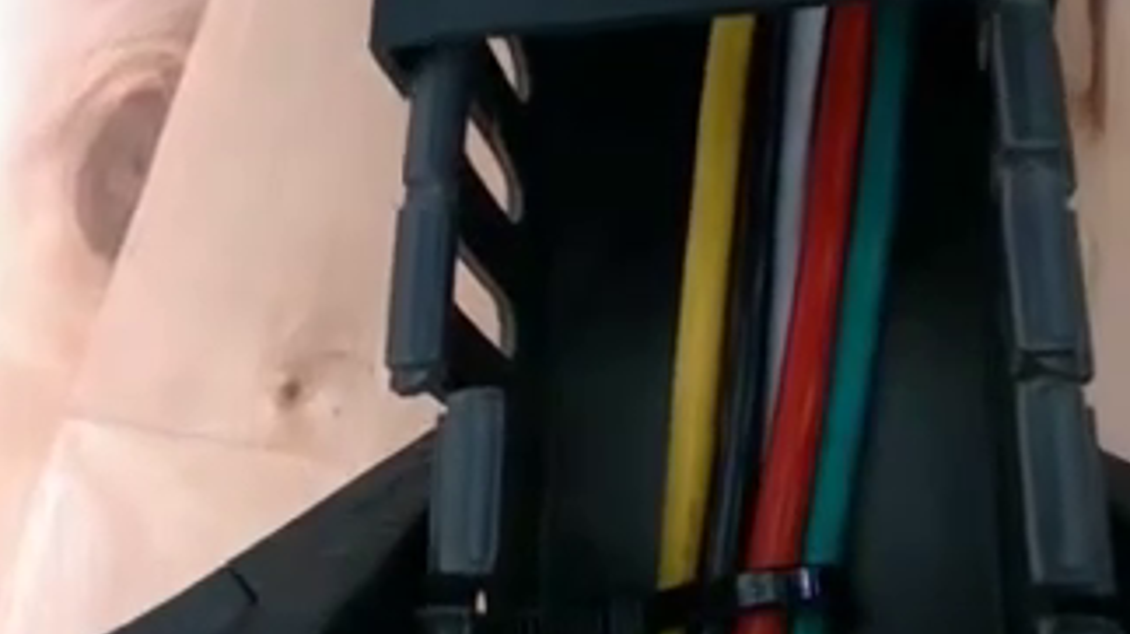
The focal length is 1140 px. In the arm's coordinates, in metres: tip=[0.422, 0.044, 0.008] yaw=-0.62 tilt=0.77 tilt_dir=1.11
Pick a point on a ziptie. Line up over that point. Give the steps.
Ziptie: pixel (708, 597)
Spot straight below the gripper: (767, 487)
Gap right in the image ~ -0.005 m
Gap up in the image ~ -0.011 m
Image right, in the arm's axes = (cos(yaw), sin(yaw)) = (cos(-0.62), sin(-0.62)) = (0.814, -0.581)
Image up, in the arm's axes = (-sin(yaw), cos(yaw)) = (0.581, 0.814)
Move = gap right * image right + gap up * image up = -0.005 * (0.814, -0.581) + (-0.011) * (0.581, 0.814) = (-0.010, -0.006) m
Goal = tip + move = (0.422, 0.044) + (-0.010, -0.006) = (0.412, 0.038) m
Length of the move = sqrt((-0.010)**2 + (-0.006)**2) = 0.012 m
Lined up to begin with (within 0.02 m)? 0.012 < 0.02, so yes
